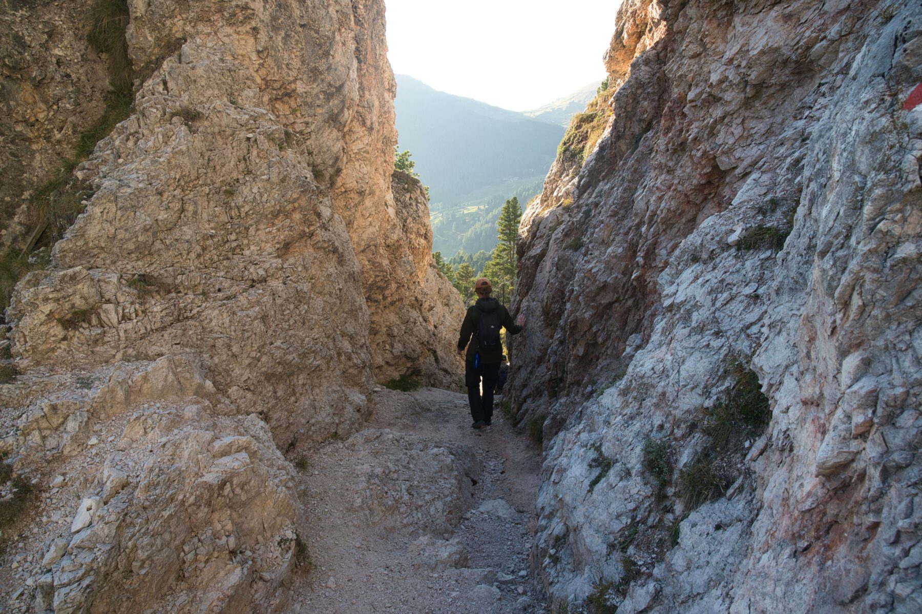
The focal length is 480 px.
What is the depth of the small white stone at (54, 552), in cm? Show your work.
Endpoints: (65, 539), (43, 568)
Real span ≈ 42.0 cm
Apparent span = √((65 - 43)² + (568 - 539)²) = 36 px
Depth = focal length × real span / apparent span = 480 × 42.0 / 36 = 560.0 cm
